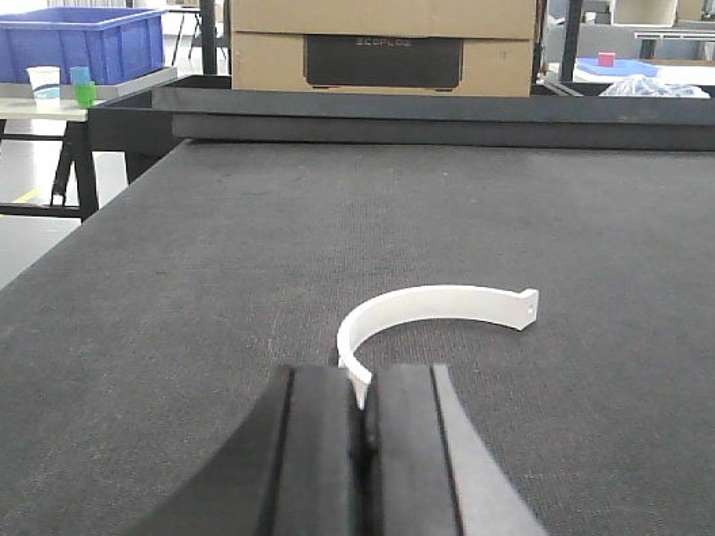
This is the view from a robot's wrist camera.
Q: Find the distance between the surface at 626,150 and the camera. I need it in millimetres. Leave out the unit.
A: 1025
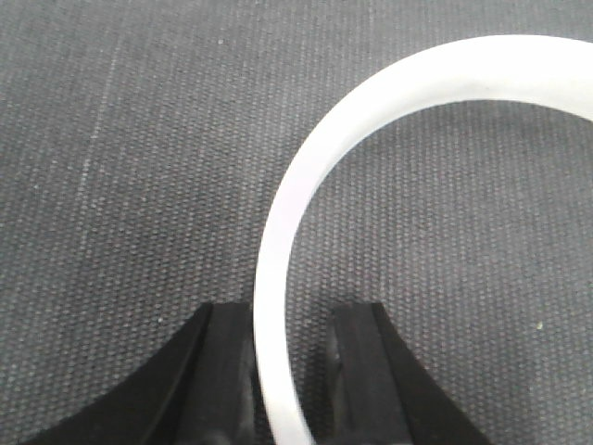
Q: Find the distance between the surface at 349,260 and the camera. I need it in millimetres. Leave out the unit.
A: 137
